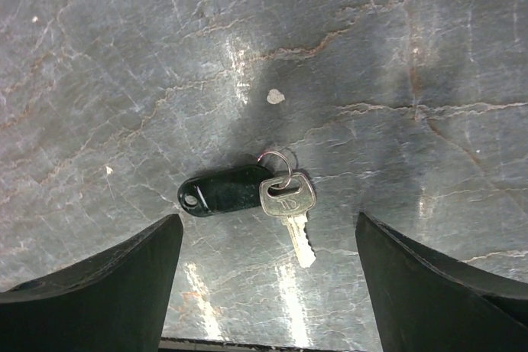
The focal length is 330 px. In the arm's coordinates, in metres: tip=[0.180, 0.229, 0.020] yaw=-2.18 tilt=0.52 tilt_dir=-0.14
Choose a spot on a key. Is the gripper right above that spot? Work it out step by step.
Key: at (286, 206)
Going straight down, the gripper lands at: (271, 216)
Error right in the picture ≈ 0.007 m
Error up in the picture ≈ 0.006 m
Picture right, in the arm's axes = (cos(yaw), sin(yaw)) = (cos(-2.18), sin(-2.18)) = (-0.572, -0.820)
Picture up, in the arm's axes = (-sin(yaw), cos(yaw)) = (0.820, -0.572)
Move = error right × picture right + error up × picture up = 0.007 × (-0.572, -0.820) + 0.006 × (0.820, -0.572) = (0.001, -0.009) m
New position = tip + move = (0.180, 0.229) + (0.001, -0.009) = (0.181, 0.220) m
Distance to move = √(0.001² + (-0.009)²) = 0.009 m
Lined up (within 0.02 m)? 0.009 < 0.02, so yes
